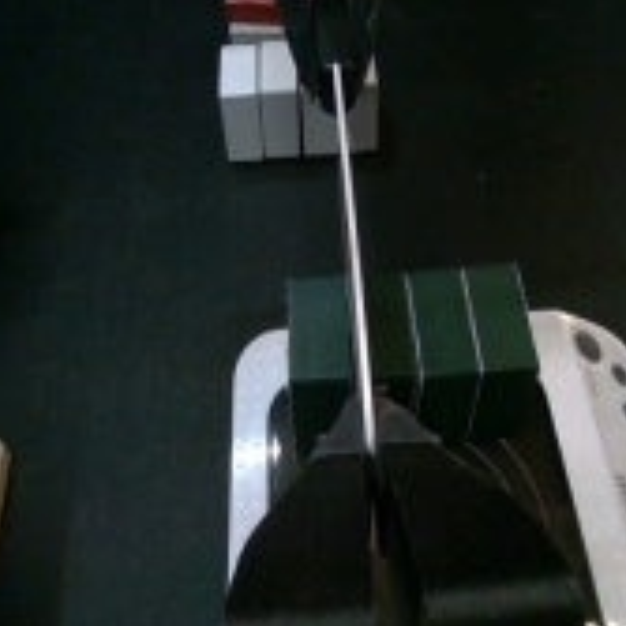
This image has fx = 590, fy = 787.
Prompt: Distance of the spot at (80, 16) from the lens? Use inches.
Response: 17.8 in

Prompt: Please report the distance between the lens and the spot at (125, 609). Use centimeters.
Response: 22.6 cm

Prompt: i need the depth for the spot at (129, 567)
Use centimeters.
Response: 23.4 cm

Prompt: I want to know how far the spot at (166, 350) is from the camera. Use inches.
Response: 11.4 in

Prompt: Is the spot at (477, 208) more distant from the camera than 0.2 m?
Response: yes

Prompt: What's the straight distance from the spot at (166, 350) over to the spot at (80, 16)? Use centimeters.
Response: 25.9 cm

